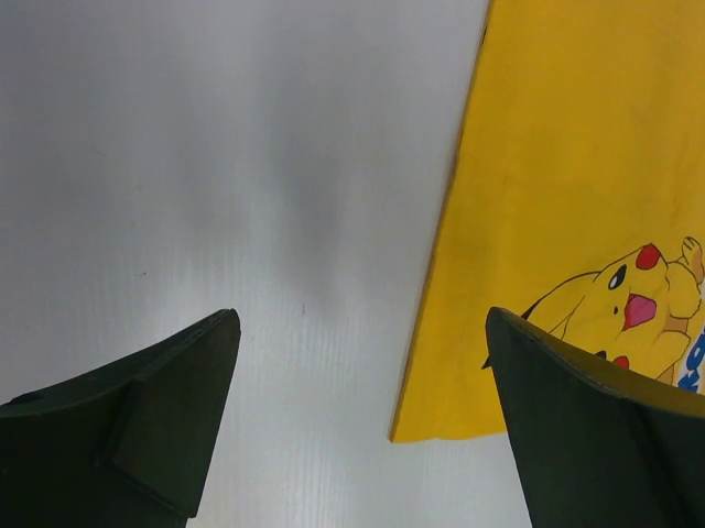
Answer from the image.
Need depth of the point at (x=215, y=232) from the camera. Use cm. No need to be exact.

21

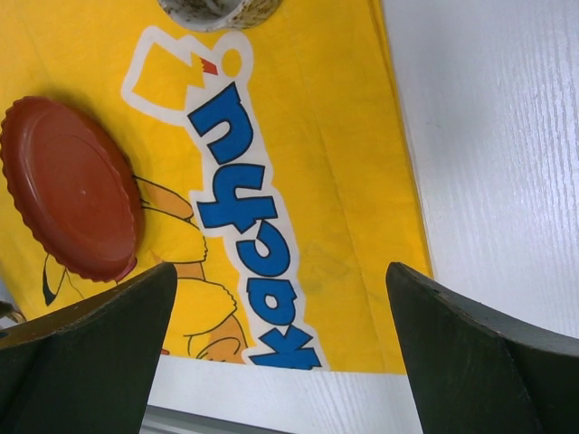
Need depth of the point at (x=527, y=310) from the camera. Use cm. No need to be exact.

20

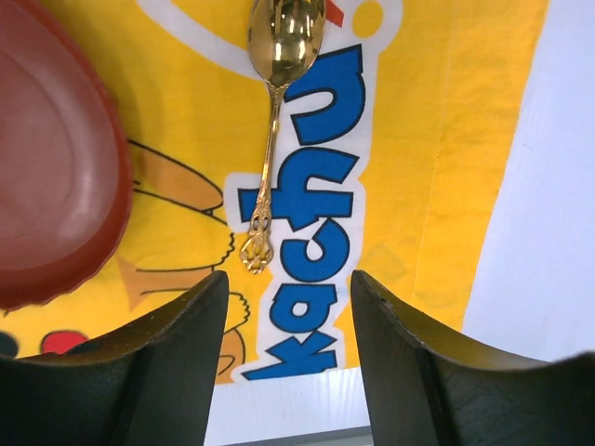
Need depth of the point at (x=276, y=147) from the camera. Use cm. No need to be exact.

19

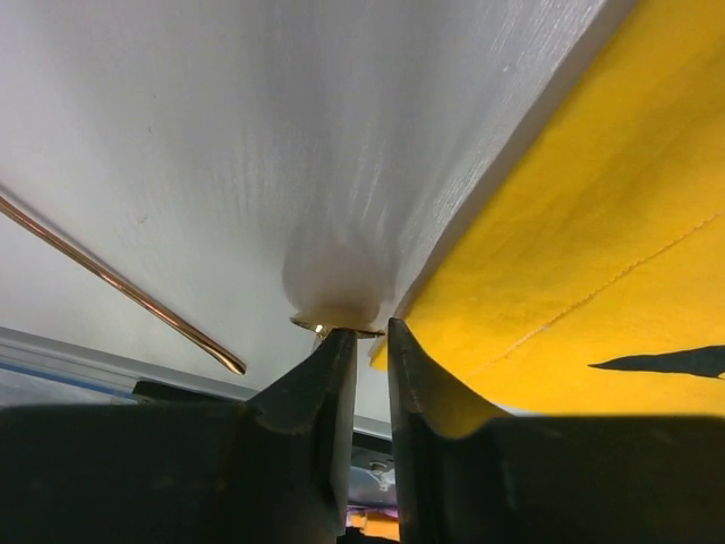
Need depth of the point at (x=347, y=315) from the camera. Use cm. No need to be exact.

17

